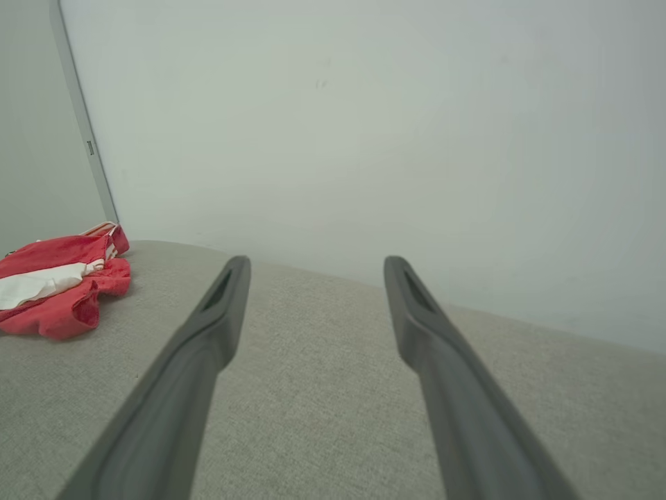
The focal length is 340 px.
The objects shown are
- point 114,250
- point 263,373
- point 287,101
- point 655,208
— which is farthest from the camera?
point 287,101

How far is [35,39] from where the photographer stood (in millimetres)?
712

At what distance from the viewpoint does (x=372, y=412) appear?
0.241 meters

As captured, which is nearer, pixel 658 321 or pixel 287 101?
pixel 658 321

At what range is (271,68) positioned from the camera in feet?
1.883

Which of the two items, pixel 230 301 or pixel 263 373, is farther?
pixel 263 373

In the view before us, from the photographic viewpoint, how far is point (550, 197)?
45.7cm

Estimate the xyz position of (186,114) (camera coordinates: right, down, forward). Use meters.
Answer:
(-0.314, -0.290, 0.699)

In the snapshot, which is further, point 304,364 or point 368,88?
point 368,88

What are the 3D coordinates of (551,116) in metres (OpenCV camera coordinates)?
(0.272, -0.166, 0.425)

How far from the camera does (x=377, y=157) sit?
543 millimetres

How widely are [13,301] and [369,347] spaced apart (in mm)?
380

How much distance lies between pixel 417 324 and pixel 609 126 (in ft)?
1.556

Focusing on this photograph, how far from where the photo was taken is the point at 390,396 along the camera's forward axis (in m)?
0.255

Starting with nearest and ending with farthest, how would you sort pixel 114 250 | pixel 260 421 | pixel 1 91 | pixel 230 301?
pixel 230 301, pixel 260 421, pixel 114 250, pixel 1 91

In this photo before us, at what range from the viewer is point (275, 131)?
2.013ft

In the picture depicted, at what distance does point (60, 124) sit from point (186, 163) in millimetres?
378

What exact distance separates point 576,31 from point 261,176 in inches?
20.44

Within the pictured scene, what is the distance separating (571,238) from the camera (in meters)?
0.463

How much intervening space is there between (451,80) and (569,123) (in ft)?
0.512

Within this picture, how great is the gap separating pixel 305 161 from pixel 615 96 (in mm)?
434

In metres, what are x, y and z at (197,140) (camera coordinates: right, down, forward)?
(-0.293, -0.237, 0.710)

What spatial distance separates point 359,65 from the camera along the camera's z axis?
19.95 inches
